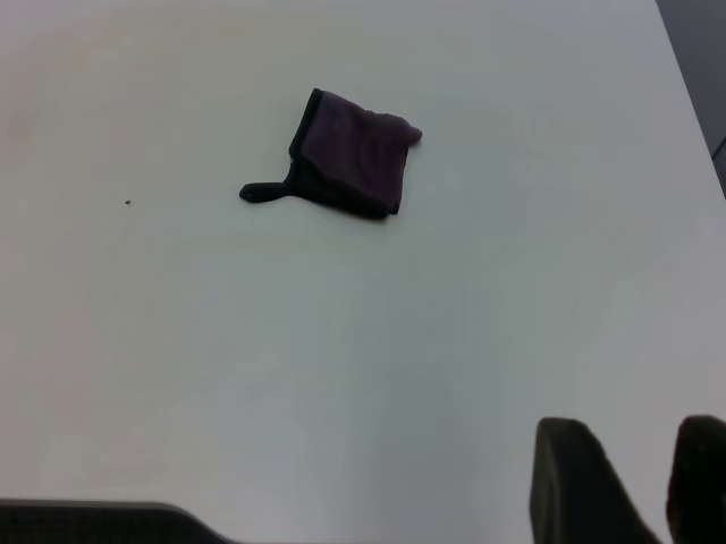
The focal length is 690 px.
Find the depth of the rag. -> 58.8 centimetres
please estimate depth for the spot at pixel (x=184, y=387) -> 49.1 centimetres
